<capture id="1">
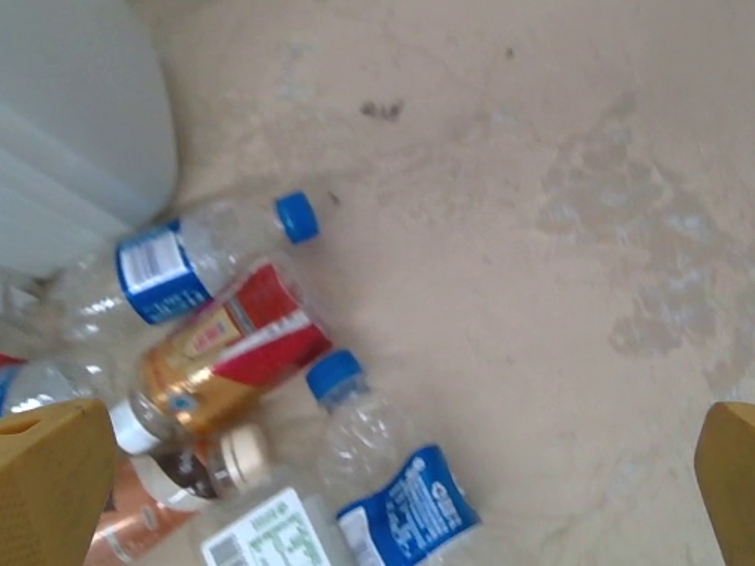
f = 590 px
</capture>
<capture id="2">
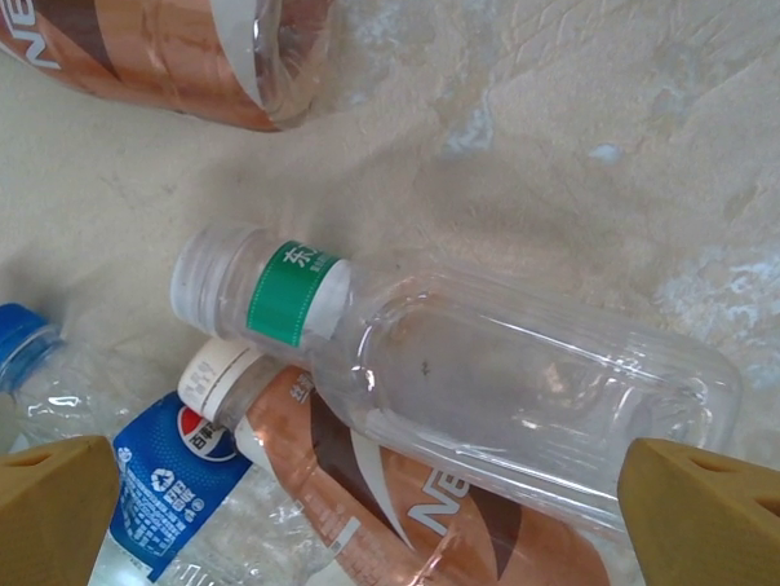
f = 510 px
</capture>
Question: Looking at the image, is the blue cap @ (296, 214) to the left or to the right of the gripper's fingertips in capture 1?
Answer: Left.

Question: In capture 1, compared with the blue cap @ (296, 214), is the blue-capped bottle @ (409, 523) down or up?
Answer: Down.

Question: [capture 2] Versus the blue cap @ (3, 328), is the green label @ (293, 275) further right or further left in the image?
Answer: Right.

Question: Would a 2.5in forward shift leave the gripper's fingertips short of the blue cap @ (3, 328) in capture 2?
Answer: Yes.

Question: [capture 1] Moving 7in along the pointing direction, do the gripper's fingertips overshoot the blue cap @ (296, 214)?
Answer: No.

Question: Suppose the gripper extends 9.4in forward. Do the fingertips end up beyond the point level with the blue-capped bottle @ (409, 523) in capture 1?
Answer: Yes.

